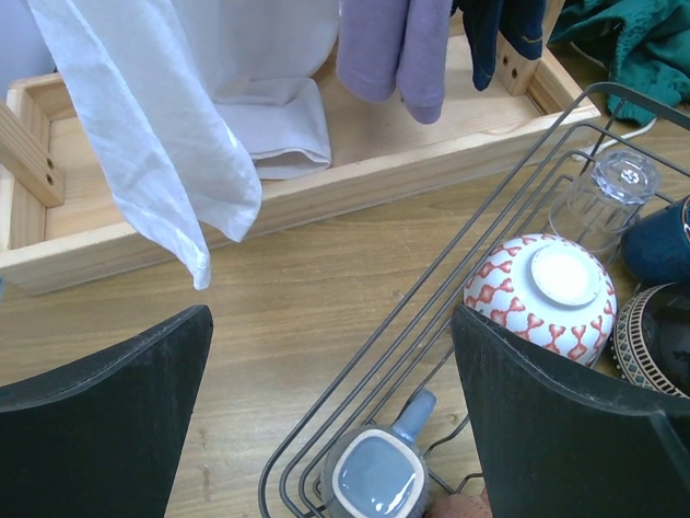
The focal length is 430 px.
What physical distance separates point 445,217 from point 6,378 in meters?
0.41

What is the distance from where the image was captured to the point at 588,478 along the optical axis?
66 millimetres

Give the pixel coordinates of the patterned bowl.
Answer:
(542, 295)

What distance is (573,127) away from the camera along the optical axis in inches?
15.79

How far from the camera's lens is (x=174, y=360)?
0.12 metres

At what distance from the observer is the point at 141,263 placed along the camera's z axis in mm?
397

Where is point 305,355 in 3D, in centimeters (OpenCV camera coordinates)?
(-3.3, 8.1, 35.9)

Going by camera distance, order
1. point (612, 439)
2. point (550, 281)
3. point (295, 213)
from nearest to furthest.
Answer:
point (612, 439) → point (550, 281) → point (295, 213)

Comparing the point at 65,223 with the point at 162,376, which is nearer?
the point at 162,376

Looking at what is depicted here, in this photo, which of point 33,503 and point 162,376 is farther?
point 162,376

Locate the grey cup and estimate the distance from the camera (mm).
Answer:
(377, 486), 211 mm

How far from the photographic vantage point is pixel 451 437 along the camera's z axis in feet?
1.06

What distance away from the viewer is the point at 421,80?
1.005ft

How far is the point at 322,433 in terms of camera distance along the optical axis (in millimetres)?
323

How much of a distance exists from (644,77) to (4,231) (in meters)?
0.67

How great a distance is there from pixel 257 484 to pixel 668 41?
61.5 centimetres

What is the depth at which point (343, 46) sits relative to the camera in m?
0.32

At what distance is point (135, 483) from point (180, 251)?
0.13 meters

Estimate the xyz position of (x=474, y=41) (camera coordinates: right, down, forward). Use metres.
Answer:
(0.093, -0.157, 0.308)
